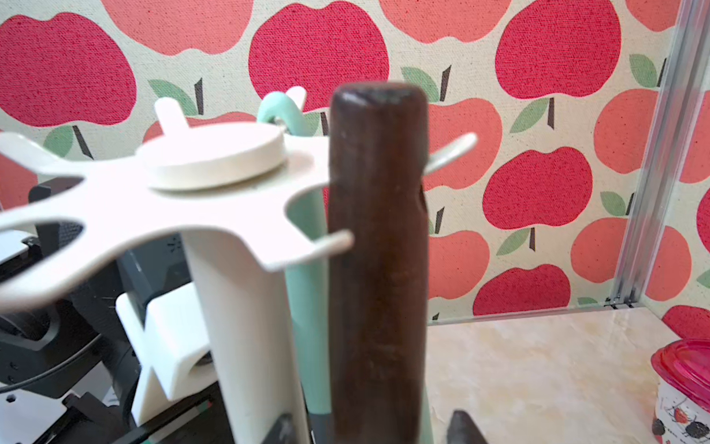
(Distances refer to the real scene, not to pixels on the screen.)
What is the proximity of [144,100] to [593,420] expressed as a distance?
0.700 meters

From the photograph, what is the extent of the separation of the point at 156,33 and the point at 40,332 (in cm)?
40.9

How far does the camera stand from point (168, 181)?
0.220ft

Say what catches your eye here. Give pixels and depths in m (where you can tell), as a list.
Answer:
- cream-white kitchen utensil rack (207, 161): 0.066 m
- dark brown handle (378, 271)

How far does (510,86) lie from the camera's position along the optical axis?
1.815 feet

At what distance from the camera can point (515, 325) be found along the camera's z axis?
24.78 inches

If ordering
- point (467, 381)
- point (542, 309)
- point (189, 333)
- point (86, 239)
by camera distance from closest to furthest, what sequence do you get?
point (86, 239) < point (189, 333) < point (467, 381) < point (542, 309)

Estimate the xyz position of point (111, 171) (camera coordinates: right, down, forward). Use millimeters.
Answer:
(-48, -9, 79)

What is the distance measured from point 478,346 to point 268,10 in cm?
53.4

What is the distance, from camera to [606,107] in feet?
1.894

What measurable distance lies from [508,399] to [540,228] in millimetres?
279

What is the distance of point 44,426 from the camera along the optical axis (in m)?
0.332

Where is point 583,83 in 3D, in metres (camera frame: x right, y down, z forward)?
(0.340, -0.191, 0.559)

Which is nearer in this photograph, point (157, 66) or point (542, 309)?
point (157, 66)

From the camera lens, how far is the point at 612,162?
61.4 centimetres

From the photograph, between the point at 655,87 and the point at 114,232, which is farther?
the point at 655,87

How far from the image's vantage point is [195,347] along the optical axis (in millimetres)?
113

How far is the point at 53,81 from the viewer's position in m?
0.527
